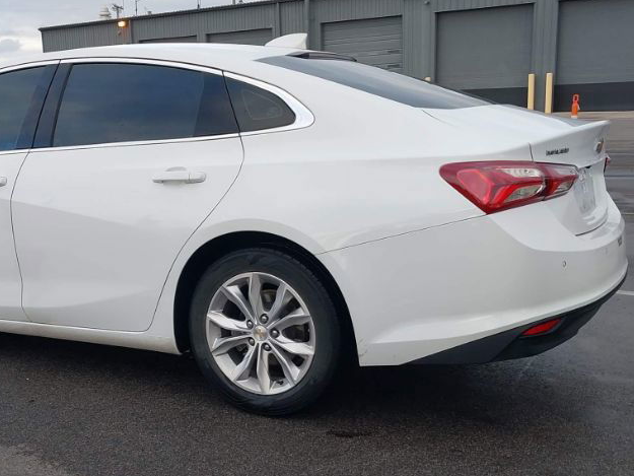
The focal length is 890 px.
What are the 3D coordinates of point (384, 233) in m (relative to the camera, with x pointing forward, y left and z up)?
(3.61, -0.27, 0.01)

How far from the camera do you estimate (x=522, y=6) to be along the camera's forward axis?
3778 centimetres

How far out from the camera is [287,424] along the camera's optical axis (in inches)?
157

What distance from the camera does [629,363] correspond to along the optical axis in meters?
4.82

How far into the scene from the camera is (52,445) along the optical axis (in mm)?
3759

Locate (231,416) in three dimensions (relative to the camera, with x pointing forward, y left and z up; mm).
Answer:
(4105, 399, -836)

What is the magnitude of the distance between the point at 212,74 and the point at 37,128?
1015 millimetres

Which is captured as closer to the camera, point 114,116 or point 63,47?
point 114,116

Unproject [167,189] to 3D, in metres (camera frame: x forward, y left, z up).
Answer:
(4.06, 0.68, 0.22)

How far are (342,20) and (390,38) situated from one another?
2.34 metres

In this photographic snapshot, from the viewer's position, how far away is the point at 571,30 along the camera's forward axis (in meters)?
37.1

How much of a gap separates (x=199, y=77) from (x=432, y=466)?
2076 millimetres

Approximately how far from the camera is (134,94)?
4.36 m

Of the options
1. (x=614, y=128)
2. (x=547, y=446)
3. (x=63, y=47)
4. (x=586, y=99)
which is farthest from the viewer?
(x=63, y=47)

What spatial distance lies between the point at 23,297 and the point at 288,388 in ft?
5.05

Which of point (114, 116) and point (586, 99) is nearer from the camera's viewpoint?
point (114, 116)

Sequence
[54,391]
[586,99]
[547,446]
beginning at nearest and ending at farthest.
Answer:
1. [547,446]
2. [54,391]
3. [586,99]

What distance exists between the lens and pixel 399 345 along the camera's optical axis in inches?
144

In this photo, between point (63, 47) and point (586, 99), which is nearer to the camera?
point (586, 99)

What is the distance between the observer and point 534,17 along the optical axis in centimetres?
3743

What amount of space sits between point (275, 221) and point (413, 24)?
3749cm

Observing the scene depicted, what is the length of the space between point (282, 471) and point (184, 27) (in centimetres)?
4391

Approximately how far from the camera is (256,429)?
12.9ft
